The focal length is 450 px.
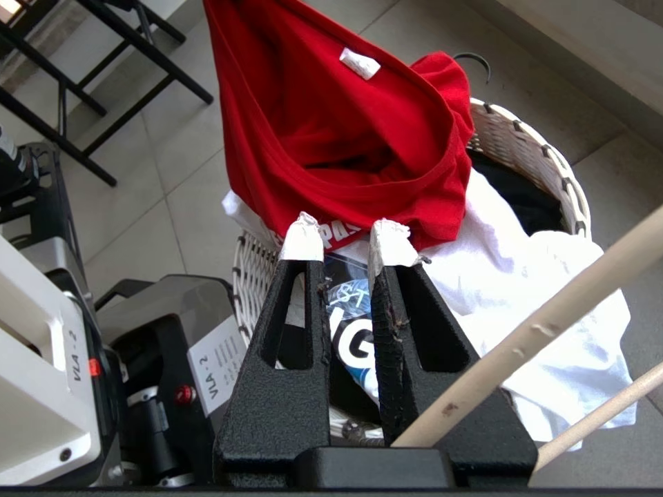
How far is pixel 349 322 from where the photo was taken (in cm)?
42.0

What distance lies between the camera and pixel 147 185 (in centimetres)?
129.8

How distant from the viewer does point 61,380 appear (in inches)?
15.80

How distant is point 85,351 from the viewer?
0.478 meters

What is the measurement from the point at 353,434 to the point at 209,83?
1241 mm

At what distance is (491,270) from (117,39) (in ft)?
5.126

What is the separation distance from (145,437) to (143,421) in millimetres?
22

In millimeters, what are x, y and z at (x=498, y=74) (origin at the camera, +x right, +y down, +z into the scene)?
(319, -332, 868)

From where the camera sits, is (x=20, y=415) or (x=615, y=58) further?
(x=615, y=58)

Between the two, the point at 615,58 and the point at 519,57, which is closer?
the point at 615,58

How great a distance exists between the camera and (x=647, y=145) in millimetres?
699

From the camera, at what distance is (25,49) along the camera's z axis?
1.284 m

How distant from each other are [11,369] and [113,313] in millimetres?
467

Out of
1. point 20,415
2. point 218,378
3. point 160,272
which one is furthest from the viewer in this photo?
point 160,272

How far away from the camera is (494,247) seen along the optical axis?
1.229 ft

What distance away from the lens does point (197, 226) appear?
1126mm

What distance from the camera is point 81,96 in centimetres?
148.3

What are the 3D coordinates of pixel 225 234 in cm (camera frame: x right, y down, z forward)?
(-25.4, -3.4, 106.5)

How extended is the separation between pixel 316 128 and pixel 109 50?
1.445 meters

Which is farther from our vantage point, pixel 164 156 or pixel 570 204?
pixel 164 156

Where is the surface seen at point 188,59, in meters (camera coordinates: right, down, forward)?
(-0.469, -0.622, 1.447)

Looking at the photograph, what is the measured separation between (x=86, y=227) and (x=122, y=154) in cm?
26.4

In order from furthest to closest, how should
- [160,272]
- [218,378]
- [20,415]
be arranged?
[160,272]
[218,378]
[20,415]
